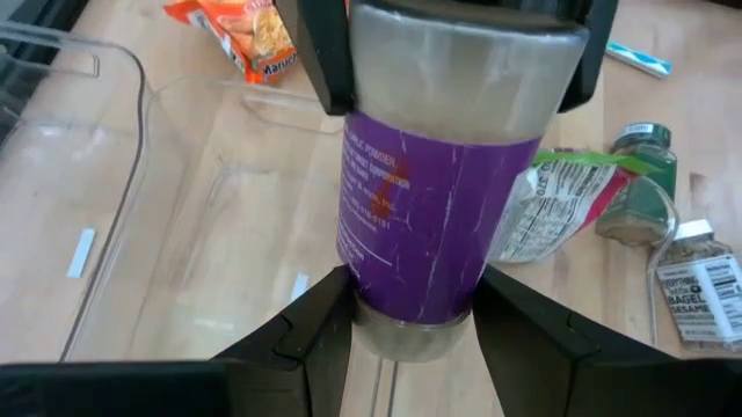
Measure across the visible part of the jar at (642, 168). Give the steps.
True span: about 11.2 cm
Edge pixels: (629, 243), (651, 123)
Span in pixels = sqrt((651 - 629)^2 + (243 - 123)^2) = 122 px
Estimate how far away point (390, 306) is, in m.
0.09
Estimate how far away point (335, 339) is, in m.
0.08
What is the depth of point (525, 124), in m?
0.07
